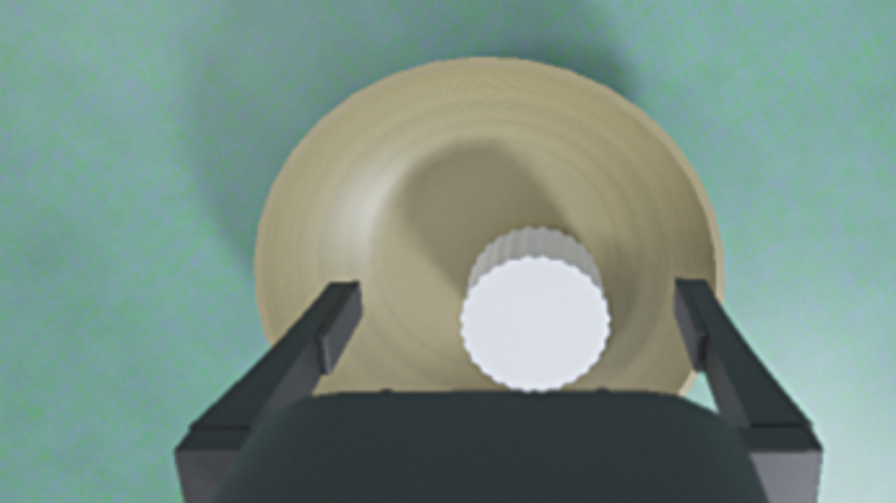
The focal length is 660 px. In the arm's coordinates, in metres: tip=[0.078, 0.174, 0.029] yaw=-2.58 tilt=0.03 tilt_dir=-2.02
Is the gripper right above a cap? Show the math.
Cap: at (535, 308)
Going straight down, the gripper lands at: (523, 189)
Offset right in the image ≈ 0.004 m
Offset up in the image ≈ -0.035 m
Image right, in the arm's axes = (cos(yaw), sin(yaw)) = (cos(-2.58), sin(-2.58)) = (-0.846, -0.533)
Image up, in the arm's axes = (-sin(yaw), cos(yaw)) = (0.533, -0.846)
Move = offset right · image right + offset up · image up = 0.004 · (-0.846, -0.533) + (-0.035) · (0.533, -0.846) = (-0.022, 0.027) m
Goal = tip + move = (0.078, 0.174) + (-0.022, 0.027) = (0.056, 0.201) m
Distance to move = √((-0.022)² + 0.027²) = 0.035 m
Lined up (within 0.02 m)? 0.035 ≥ 0.02, so no
